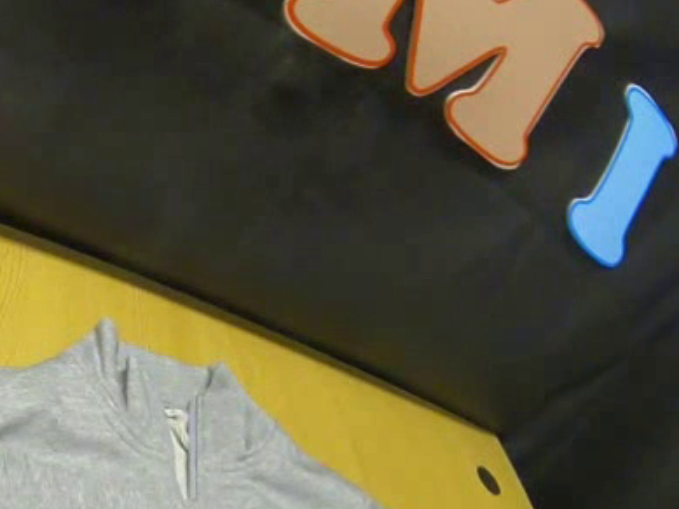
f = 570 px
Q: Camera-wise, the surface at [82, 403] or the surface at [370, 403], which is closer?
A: surface at [82, 403]
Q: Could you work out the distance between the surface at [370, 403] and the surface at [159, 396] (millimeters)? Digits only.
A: 328
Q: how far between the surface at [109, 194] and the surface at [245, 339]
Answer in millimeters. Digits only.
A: 225
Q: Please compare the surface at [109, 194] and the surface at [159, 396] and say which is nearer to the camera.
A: surface at [159, 396]
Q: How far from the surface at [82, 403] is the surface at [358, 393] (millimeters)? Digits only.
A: 391
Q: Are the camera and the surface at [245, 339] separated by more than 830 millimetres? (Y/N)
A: N
